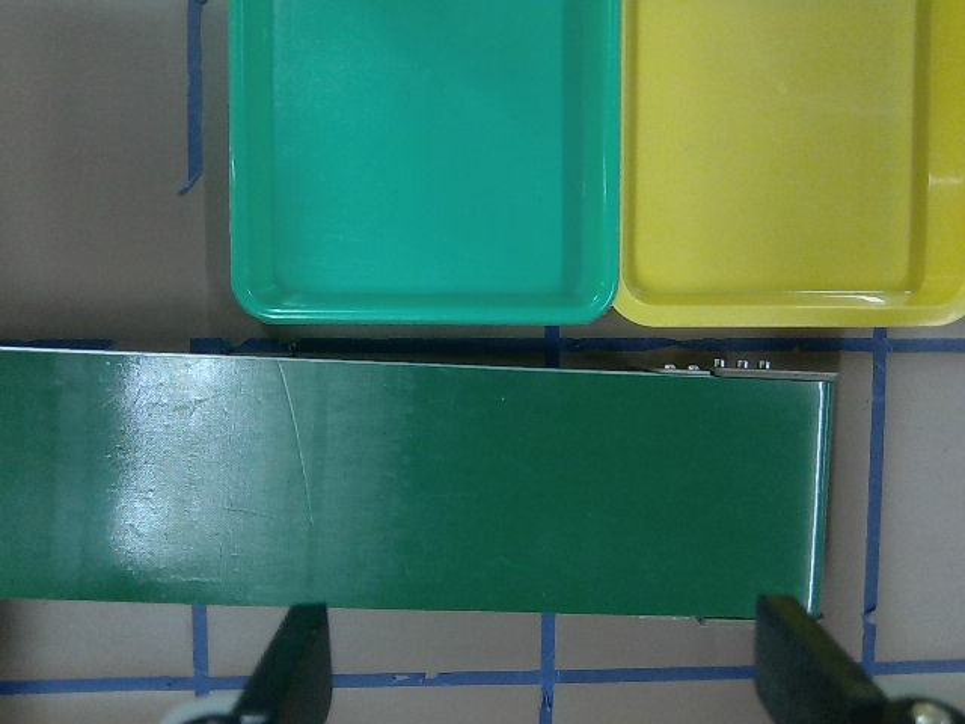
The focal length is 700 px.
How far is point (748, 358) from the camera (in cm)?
49.5
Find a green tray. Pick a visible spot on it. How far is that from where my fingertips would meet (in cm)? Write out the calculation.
Where the fingertips would meet: pixel (537, 614), depth ~ 16.0 cm
Green tray: pixel (427, 144), depth ~ 47.3 cm
Forward = object depth - fingertip depth = 47.3 - 16.0 = 31.3 cm
Right of the fingertips ~ -5.1 cm
Down from the fingertips ~ -20.5 cm
Straight-line distance = sqrt(forward**2 + right**2 + down**2) = sqrt(31.3**2 + (-5.1)**2 + (-20.5)**2) = 37.8 cm
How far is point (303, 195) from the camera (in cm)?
47.3
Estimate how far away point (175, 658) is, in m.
0.488
